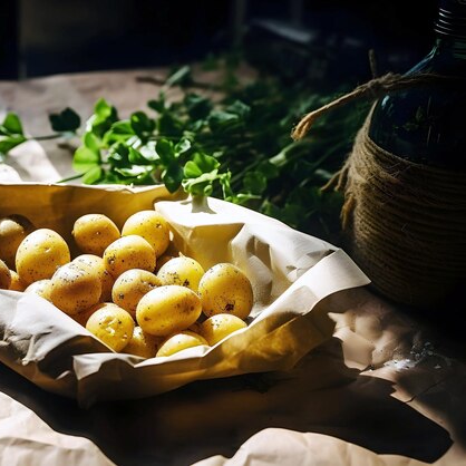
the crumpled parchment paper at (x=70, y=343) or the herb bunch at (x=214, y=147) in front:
The crumpled parchment paper
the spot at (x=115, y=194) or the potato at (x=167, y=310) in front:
The potato at (x=167, y=310)
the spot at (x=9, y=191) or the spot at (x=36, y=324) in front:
The spot at (x=36, y=324)
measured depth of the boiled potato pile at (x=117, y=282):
31 in
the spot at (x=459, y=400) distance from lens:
30 in
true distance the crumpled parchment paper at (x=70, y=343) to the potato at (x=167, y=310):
3 in
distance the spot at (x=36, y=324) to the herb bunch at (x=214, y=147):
12 in
